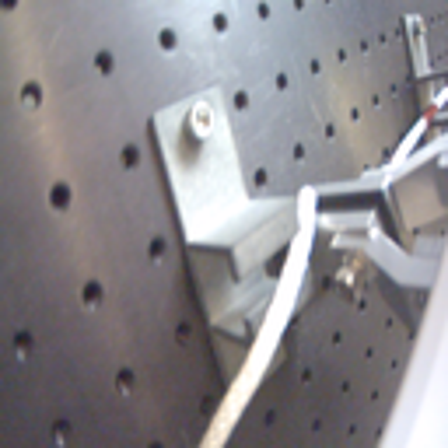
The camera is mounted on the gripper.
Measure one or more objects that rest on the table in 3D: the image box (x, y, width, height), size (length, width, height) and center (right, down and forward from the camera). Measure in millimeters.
- silver metal bracket: [154, 88, 144, 294], [74, 29, 27], [5, 3, 120] mm

